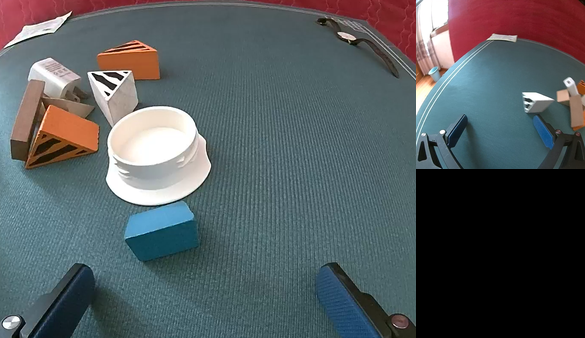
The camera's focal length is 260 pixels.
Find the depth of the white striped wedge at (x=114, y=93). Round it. 6 inches.
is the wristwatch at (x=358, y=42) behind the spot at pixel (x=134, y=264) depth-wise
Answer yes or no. Yes.
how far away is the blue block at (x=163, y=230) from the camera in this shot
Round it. 4 inches.
